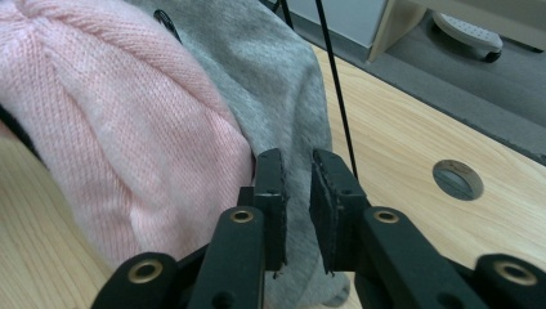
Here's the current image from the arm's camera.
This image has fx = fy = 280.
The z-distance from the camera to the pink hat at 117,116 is 8.5cm.
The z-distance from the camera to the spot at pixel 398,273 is 5.1cm.
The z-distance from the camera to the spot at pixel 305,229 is 12.9cm.
